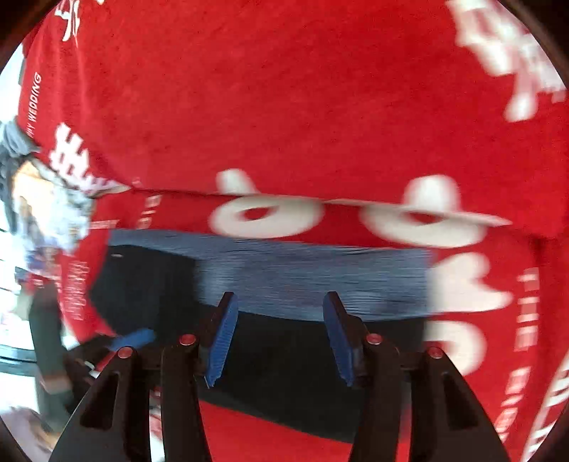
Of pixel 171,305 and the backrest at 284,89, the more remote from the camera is pixel 171,305.
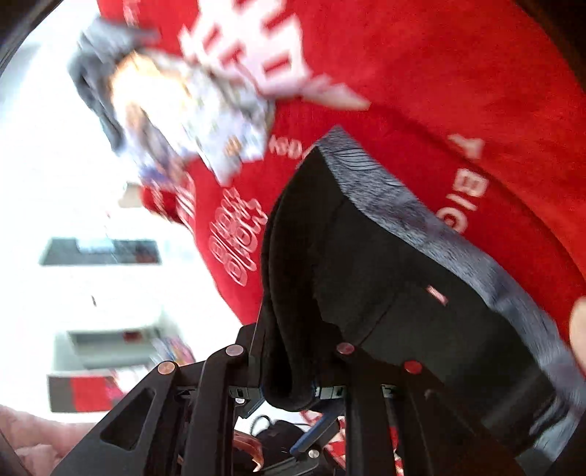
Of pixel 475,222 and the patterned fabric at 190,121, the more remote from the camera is the patterned fabric at 190,121.
